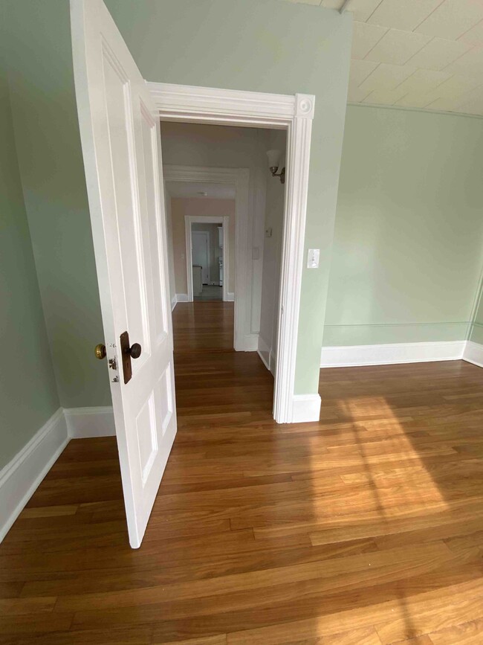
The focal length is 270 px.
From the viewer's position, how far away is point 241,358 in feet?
11.0

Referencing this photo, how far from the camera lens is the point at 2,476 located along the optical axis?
1.30m

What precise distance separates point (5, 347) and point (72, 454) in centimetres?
85

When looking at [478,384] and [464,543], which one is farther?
[478,384]

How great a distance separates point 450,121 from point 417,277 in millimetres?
1556

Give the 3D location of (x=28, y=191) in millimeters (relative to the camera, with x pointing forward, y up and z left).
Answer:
(1521, 747, 1217)

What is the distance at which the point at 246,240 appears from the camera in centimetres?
322

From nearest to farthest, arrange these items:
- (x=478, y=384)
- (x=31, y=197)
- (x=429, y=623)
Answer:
(x=429, y=623) < (x=31, y=197) < (x=478, y=384)

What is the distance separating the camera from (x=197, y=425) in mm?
2080

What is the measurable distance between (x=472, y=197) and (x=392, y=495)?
126 inches

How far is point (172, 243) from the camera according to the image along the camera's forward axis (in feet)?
20.6

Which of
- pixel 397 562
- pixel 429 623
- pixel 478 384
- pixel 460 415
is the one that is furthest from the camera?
pixel 478 384

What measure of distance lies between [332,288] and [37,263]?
2.60 meters

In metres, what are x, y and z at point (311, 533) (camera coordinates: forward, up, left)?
(1.30, -1.03, -0.34)

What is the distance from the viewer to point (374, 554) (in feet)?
3.98

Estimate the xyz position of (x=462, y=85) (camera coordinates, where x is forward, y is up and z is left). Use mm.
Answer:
(2203, 1955, -1829)

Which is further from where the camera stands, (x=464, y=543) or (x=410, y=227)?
(x=410, y=227)

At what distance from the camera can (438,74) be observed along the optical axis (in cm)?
204

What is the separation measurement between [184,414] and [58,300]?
1.25 meters

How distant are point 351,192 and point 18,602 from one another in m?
3.55

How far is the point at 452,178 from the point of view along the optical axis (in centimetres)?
283

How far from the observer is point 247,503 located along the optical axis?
145 cm
